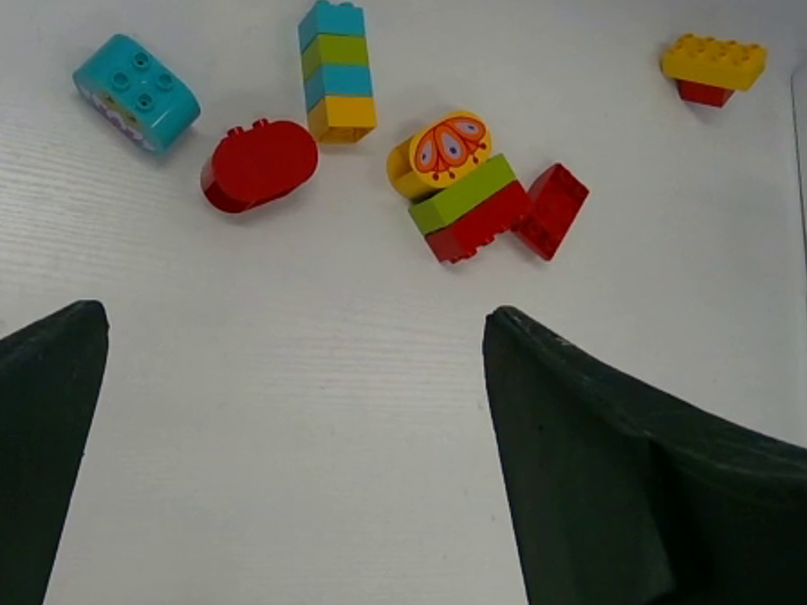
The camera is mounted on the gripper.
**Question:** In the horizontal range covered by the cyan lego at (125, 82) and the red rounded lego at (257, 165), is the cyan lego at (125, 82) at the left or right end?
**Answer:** Left.

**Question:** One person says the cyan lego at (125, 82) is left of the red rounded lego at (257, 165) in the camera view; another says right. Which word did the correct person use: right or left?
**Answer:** Left.

